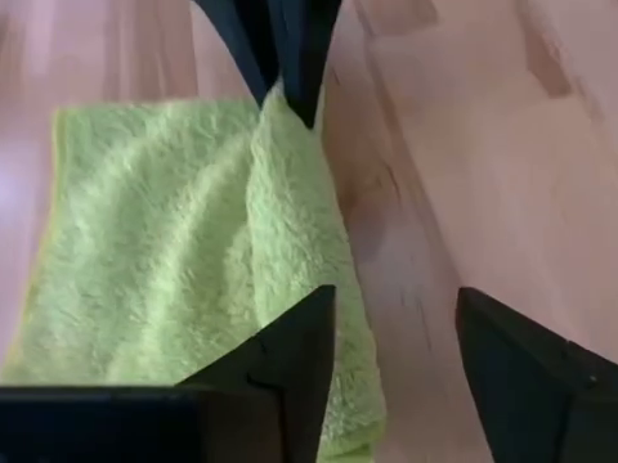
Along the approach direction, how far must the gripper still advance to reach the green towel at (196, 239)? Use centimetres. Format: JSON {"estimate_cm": 6.4}
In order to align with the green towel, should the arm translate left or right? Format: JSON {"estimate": "left"}
